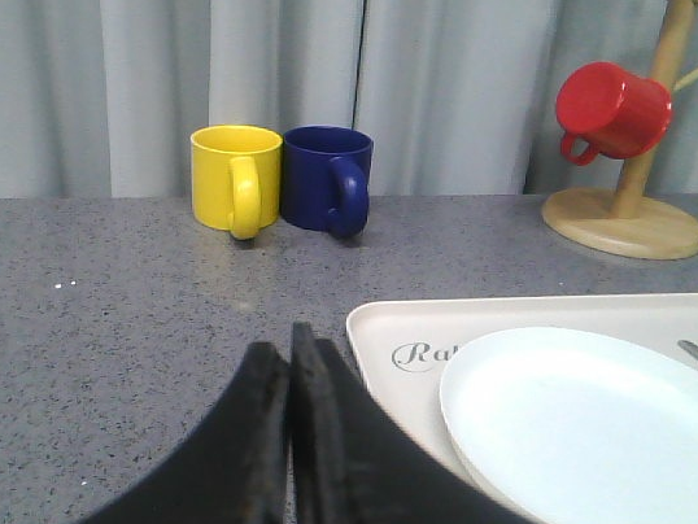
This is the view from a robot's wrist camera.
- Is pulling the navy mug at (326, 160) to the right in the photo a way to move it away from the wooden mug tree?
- no
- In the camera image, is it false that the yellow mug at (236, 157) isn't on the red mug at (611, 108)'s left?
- yes
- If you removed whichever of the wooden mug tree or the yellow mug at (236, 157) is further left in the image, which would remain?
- the wooden mug tree
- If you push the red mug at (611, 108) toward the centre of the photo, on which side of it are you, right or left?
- right
